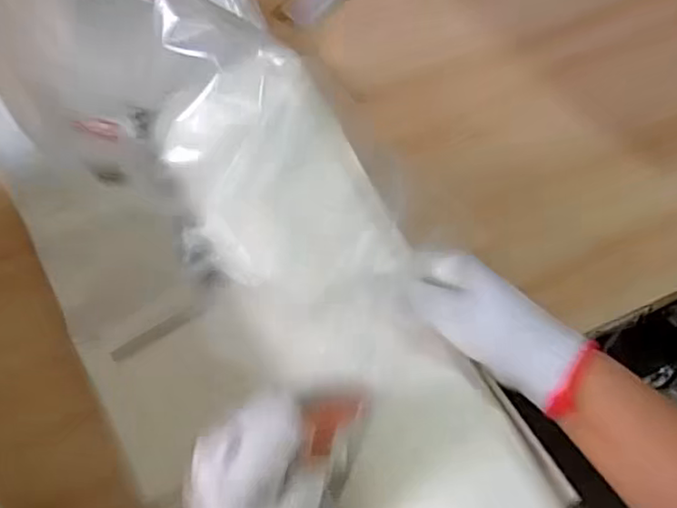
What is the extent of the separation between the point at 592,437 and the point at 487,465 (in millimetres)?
65

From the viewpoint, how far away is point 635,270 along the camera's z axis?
25.91 inches

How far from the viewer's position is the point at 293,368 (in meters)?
0.384

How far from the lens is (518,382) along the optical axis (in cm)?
39.0

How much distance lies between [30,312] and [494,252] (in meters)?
0.474

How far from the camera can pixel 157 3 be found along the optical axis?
1.438 feet

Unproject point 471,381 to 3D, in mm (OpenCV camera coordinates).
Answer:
(82, 80, 393)

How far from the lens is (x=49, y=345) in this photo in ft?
2.127

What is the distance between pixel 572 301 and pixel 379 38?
1.191 ft

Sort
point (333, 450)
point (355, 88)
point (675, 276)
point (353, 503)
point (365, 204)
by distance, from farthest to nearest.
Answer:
point (355, 88) → point (675, 276) → point (365, 204) → point (353, 503) → point (333, 450)

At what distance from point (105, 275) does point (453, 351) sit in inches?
13.55

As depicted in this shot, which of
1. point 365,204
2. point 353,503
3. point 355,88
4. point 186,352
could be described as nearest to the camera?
point 353,503

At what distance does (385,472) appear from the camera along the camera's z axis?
37.3cm

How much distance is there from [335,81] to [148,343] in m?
0.353

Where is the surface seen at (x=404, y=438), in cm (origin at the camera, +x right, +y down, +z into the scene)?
(4.0, 11.2, 38.0)

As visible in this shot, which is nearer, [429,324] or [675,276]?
[429,324]

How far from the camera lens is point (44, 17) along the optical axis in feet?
1.383

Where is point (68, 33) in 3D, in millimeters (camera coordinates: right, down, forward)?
(-169, -135, 435)

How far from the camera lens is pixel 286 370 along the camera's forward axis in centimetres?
38.6

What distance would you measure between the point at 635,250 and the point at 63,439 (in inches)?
23.40

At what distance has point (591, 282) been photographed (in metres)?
0.650

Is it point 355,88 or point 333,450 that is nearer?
point 333,450
